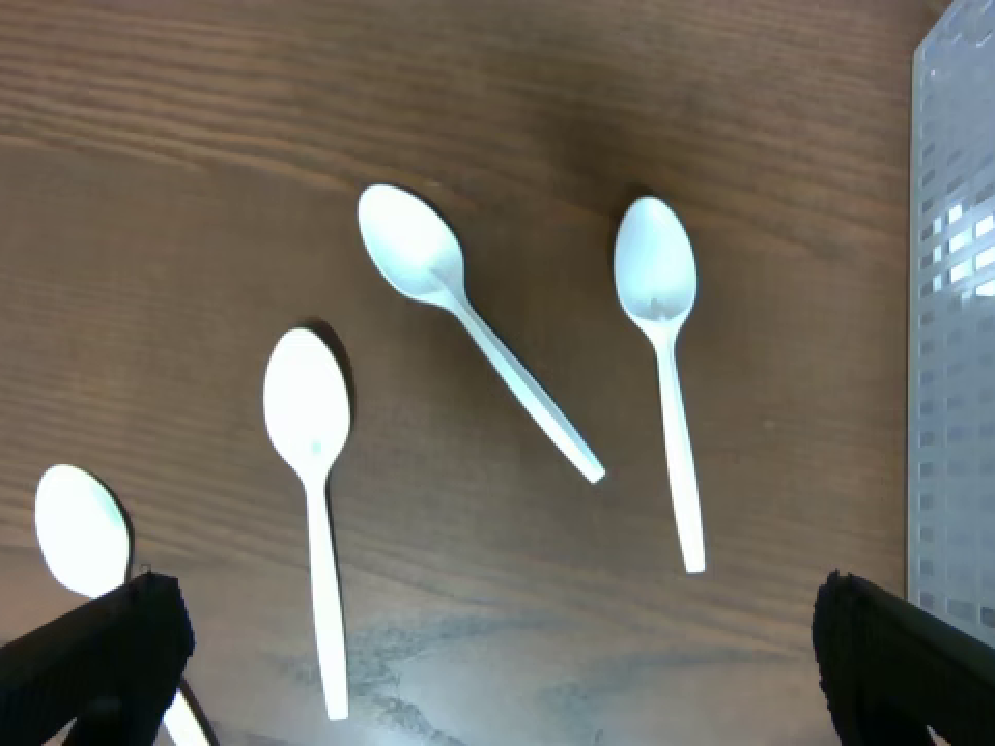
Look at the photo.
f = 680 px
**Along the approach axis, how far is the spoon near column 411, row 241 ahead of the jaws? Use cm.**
23.7 cm forward.

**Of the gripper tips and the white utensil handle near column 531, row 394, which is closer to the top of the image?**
The white utensil handle near column 531, row 394 is nearer the top of the image than the gripper tips.

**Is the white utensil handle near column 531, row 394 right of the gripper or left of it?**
My answer: right.

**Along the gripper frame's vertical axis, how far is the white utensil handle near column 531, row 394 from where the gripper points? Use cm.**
Go 7.1 cm down.

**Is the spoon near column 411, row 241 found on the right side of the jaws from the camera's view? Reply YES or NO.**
NO.

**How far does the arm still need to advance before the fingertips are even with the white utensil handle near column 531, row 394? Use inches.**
Looks like 7.9 in.

